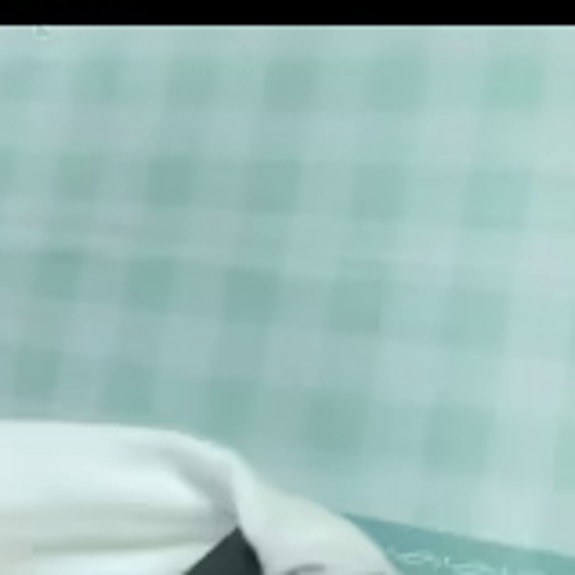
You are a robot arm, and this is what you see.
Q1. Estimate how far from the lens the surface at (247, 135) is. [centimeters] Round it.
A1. 63 cm from the camera.

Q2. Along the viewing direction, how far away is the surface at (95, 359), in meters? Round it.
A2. Approximately 0.61 m.

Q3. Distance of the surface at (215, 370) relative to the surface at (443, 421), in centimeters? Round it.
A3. It's about 16 cm.

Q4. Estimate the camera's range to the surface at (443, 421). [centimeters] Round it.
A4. The depth is 54 cm.

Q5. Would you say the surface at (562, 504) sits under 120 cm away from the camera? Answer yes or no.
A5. yes

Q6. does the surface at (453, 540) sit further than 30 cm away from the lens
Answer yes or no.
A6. yes

